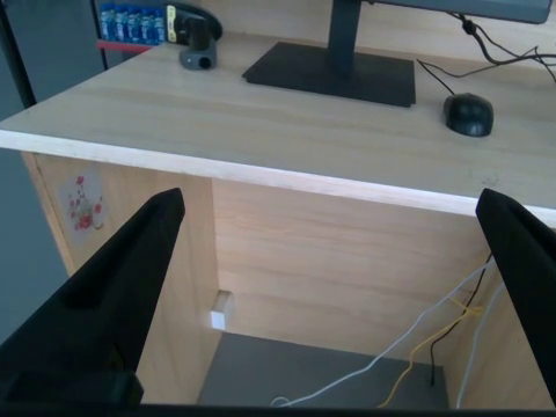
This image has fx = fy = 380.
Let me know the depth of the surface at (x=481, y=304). 90.5 centimeters
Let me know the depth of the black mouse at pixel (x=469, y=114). 40.7 centimeters
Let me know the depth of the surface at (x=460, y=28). 64.6 centimeters
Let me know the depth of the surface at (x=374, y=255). 93.7 centimeters
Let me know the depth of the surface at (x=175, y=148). 34.3 centimeters
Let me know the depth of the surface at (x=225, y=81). 49.7 centimeters
